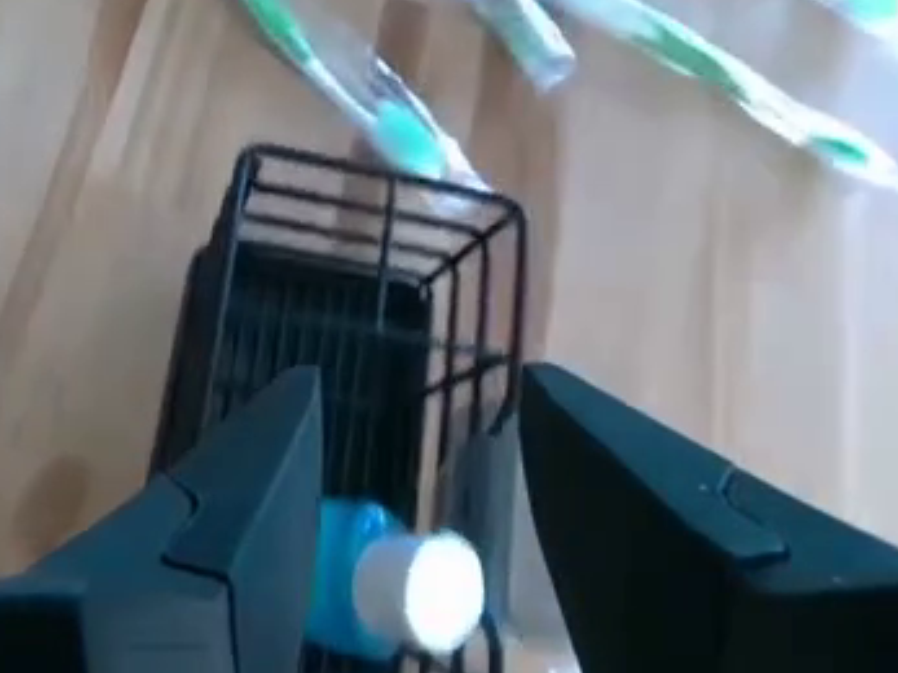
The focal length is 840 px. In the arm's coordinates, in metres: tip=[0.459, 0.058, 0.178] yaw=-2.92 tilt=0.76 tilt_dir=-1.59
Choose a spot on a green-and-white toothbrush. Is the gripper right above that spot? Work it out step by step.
Green-and-white toothbrush: at (881, 3)
Spot straight below the gripper: (263, 502)
Offset right in the picture ≈ 0.300 m
Offset up in the picture ≈ 0.244 m
Picture right, in the arm's axes = (cos(yaw), sin(yaw)) = (cos(-2.92), sin(-2.92)) = (-0.976, -0.220)
Picture up, in the arm's axes = (-sin(yaw), cos(yaw)) = (0.220, -0.976)
Move = offset right * picture right + offset up * picture up = 0.300 * (-0.976, -0.220) + 0.244 * (0.220, -0.976) = (-0.239, -0.304) m
New position = tip + move = (0.459, 0.058) + (-0.239, -0.304) = (0.220, -0.246) m
Length of the move = sqrt((-0.239)^2 + (-0.304)^2) = 0.387 m
Lined up (within 0.02 m)? 0.387 >= 0.02, so no
